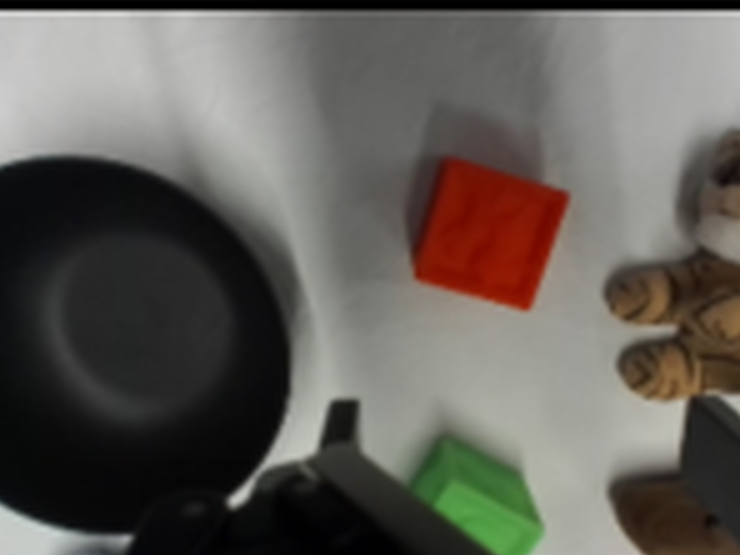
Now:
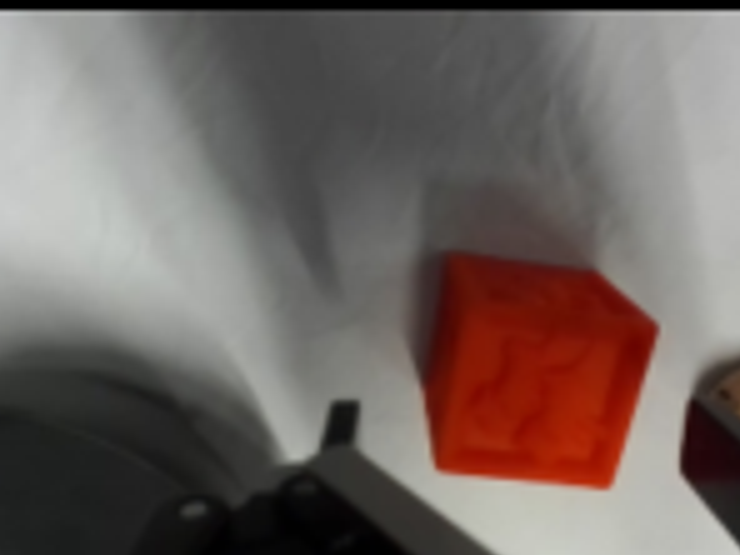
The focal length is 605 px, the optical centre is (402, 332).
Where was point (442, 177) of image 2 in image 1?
[445, 102]
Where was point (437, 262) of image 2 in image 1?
[433, 163]
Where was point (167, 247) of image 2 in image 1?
[253, 123]
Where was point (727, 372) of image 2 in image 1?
[628, 272]
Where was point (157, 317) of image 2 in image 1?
[236, 172]
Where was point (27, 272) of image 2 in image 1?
[154, 126]
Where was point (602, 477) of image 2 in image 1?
[524, 301]
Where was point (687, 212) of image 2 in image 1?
[608, 152]
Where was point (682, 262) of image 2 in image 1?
[602, 188]
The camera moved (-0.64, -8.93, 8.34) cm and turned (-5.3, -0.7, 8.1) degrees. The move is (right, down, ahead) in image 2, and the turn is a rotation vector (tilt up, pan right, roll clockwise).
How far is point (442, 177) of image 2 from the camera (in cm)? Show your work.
Match in image 1: (445, 102)
Lens distortion: small
With the camera's turn undone = (445, 102) rotated by (5.3, 0.7, -8.1) degrees = (416, 31)
Shift in y = 31 - 177 = -146 px
Pixels from centre = 31 - 332 = -301 px
Depth = (focal length * move down - pixels from centre * move ahead) / shift = (605 * (-8.93) - (-301) * 8.34) / (-146) = (-5402.65 - (-2510.34)) / (-146) = -2892.31 / (-146) = 19.8 cm
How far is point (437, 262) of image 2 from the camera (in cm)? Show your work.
Match in image 1: (433, 163)
Lens distortion: small
With the camera's turn undone = (433, 163) rotated by (5.3, 0.7, -8.1) degrees = (413, 98)
Shift in y = 98 - 262 = -164 px
Pixels from centre = 98 - 332 = -234 px
Depth = (focal length * move down - pixels from centre * move ahead) / shift = (605 * (-8.93) - (-234) * 8.34) / (-164) = (-5402.65 - (-1951.56)) / (-164) = -3451.09 / (-164) = 21.0 cm
